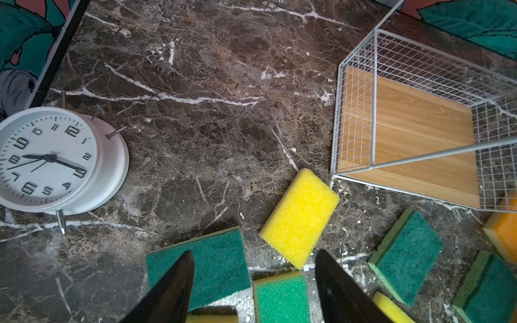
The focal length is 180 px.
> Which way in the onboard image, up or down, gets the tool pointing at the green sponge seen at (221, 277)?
In the picture, down.
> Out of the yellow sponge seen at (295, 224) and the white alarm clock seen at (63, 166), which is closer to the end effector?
The nearer one: the yellow sponge.
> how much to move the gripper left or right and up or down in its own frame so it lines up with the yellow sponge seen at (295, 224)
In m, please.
It's 0.061 m right and 0.106 m down in the gripper's frame.
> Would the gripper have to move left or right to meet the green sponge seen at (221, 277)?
I'd say left.
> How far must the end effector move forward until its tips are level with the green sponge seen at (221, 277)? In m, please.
Around 0.077 m forward.
